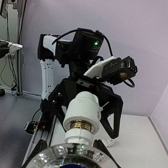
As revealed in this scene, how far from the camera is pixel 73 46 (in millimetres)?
262

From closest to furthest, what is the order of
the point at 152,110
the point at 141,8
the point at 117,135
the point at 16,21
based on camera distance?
1. the point at 117,135
2. the point at 141,8
3. the point at 16,21
4. the point at 152,110

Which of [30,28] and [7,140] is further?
[30,28]

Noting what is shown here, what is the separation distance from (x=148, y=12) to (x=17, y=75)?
3.065 ft

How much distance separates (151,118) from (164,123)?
0.565 feet

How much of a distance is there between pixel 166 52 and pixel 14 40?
3.618ft

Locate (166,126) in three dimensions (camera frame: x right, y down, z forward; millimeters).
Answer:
(606, 308, 704)

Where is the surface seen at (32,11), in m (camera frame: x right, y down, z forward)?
(-0.291, -0.418, 0.562)

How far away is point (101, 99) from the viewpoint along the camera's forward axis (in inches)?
9.50

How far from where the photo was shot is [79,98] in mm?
135

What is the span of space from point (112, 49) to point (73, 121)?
0.66 metres

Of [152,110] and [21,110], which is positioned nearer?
[21,110]

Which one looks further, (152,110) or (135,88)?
(152,110)

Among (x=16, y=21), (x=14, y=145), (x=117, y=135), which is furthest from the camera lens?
(x=16, y=21)

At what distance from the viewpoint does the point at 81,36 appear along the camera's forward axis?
0.775 ft

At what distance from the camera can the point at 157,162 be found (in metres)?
0.50

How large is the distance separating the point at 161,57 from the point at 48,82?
2.474 ft

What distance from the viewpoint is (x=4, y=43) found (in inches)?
23.24

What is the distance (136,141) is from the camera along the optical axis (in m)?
0.64

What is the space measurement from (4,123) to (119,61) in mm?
650

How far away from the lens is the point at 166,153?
1.843 feet

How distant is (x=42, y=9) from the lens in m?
0.56

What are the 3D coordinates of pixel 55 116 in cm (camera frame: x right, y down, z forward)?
(-17.0, 20.2, 70.2)
